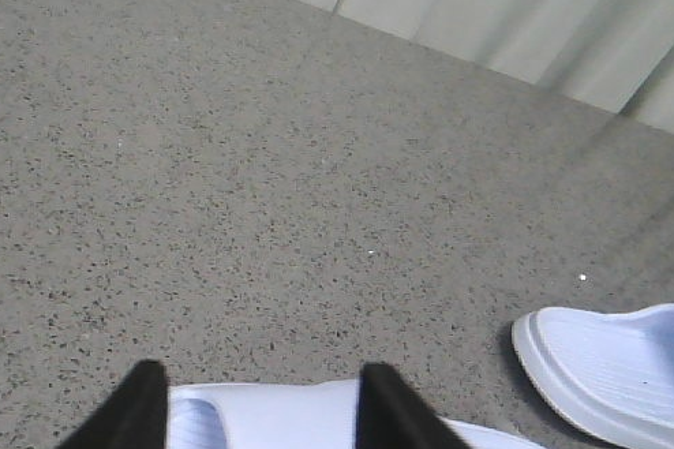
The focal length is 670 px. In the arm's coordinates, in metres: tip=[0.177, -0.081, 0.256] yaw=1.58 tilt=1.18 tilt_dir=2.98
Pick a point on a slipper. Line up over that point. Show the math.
Slipper: pixel (620, 374)
Spot straight below the gripper: below the picture
Offset right in the picture ≈ 0.272 m
Offset up in the picture ≈ 0.149 m
Picture right, in the arm's axes = (cos(yaw), sin(yaw)) = (cos(1.58), sin(1.58)) = (-0.009, 1.000)
Picture up, in the arm's axes = (-sin(yaw), cos(yaw)) = (-1.000, -0.009)
Move = offset right · picture right + offset up · picture up = 0.272 · (-0.009, 1.000) + 0.149 · (-1.000, -0.009) = (-0.151, 0.271) m
Goal = tip + move = (0.177, -0.081) + (-0.151, 0.271) = (0.026, 0.190) m
Length of the move = √((-0.151)² + 0.271²) = 0.310 m
Lined up already (within 0.02 m)? 0.310 ≥ 0.02, so no
